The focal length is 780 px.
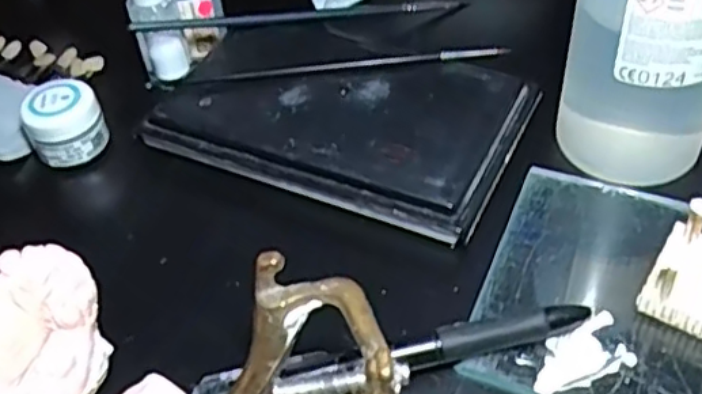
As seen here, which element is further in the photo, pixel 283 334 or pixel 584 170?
pixel 584 170

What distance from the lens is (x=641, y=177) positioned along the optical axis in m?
0.32

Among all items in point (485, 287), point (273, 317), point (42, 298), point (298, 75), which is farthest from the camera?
point (298, 75)

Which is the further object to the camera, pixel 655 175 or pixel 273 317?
pixel 655 175

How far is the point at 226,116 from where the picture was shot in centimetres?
33.8

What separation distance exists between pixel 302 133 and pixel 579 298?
128 millimetres

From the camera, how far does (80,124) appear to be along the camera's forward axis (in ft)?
1.11

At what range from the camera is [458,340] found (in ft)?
0.85

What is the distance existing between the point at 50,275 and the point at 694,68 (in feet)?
0.76

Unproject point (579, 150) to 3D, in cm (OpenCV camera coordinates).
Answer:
(9.5, -2.0, 32.7)

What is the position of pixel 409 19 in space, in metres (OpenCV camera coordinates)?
(0.030, -0.092, 0.406)

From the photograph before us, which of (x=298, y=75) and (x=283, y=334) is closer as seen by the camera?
(x=283, y=334)

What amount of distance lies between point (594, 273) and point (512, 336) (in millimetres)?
48

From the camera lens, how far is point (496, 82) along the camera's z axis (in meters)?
0.34

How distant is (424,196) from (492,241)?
31mm

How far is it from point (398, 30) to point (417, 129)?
9.8 centimetres

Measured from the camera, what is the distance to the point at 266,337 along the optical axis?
230mm

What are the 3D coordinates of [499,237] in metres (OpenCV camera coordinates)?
(0.057, 0.015, 0.302)

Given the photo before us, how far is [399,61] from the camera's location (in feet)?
1.16

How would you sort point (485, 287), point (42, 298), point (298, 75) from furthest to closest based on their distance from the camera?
point (298, 75) > point (485, 287) > point (42, 298)

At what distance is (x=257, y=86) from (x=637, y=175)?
167mm

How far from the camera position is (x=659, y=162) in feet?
1.05

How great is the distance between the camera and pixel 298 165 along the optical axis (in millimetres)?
319
